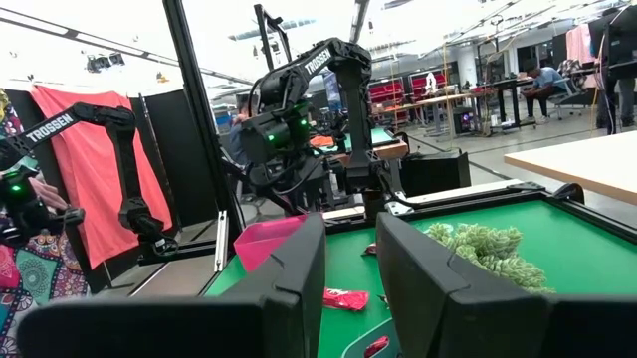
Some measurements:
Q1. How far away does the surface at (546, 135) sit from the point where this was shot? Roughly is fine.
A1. 3.9 meters

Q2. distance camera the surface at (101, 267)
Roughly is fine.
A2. 2.9 meters

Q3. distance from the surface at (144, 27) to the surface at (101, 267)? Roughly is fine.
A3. 2.8 meters

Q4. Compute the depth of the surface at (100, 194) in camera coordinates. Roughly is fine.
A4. 2.8 meters

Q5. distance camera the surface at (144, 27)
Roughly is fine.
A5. 3.8 meters

